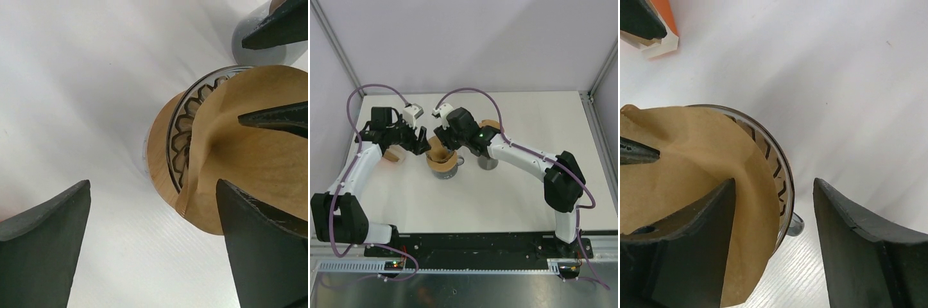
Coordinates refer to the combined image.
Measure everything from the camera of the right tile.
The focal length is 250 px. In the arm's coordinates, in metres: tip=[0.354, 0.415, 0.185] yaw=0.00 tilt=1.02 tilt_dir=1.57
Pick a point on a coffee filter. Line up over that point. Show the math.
Coffee filter: at (689, 160)
Where the gripper would land: (773, 183)
Gap right in the image ~ -0.049 m
Gap up in the image ~ 0.014 m
Image right, in the arm's axes = (cos(yaw), sin(yaw)) = (cos(0.00), sin(0.00)) = (1.000, 0.000)
Image up, in the arm's axes = (-sin(yaw), cos(yaw)) = (0.000, 1.000)
Move = gap right * image right + gap up * image up = -0.049 * (1.000, 0.000) + 0.014 * (0.000, 1.000) = (-0.049, 0.014) m
New position = tip + move = (0.354, 0.415) + (-0.049, 0.014) = (0.305, 0.429) m
Distance to move = sqrt((-0.049)**2 + 0.014**2) = 0.051 m
Lined up before the move (within 0.02 m)? 0.051 >= 0.02, so no
